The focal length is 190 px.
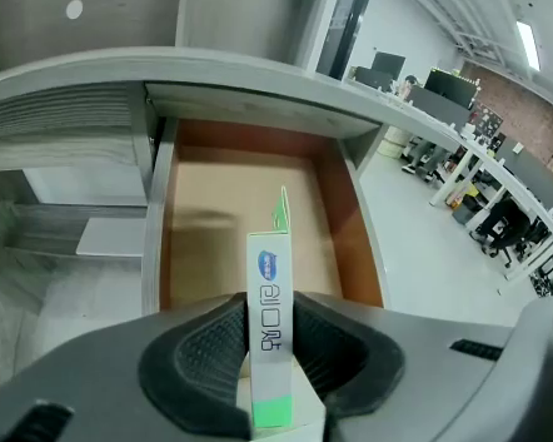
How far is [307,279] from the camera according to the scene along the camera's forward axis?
0.191 metres

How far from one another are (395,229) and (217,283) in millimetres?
1401

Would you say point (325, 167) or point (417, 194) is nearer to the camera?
point (325, 167)

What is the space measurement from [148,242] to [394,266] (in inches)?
47.44

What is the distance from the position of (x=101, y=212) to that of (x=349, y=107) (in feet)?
2.037

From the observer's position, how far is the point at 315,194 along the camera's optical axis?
0.233 meters

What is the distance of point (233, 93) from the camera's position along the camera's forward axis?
116 millimetres

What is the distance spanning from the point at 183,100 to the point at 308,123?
0.116 m

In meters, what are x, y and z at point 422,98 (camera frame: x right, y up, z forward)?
(1.630, 1.295, 1.558)

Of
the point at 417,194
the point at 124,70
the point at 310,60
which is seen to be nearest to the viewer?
the point at 124,70

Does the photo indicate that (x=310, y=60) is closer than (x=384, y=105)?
No

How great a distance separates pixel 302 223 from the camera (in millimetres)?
212

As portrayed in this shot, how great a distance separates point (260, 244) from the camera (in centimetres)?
10.7

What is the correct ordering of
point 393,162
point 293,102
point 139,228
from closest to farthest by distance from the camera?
point 293,102 → point 139,228 → point 393,162

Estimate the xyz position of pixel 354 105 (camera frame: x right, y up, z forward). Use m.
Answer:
(0.049, 0.069, 0.100)

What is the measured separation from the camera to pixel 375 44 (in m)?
2.131

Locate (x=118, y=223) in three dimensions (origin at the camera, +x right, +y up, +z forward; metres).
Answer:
(-0.441, -0.015, 0.432)

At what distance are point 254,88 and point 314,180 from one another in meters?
0.174

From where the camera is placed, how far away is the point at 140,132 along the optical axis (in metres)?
0.110

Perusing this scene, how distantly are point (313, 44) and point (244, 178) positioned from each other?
1.129 feet

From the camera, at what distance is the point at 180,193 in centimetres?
17.3

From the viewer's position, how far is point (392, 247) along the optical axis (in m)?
1.105

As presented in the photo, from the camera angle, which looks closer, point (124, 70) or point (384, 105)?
point (124, 70)
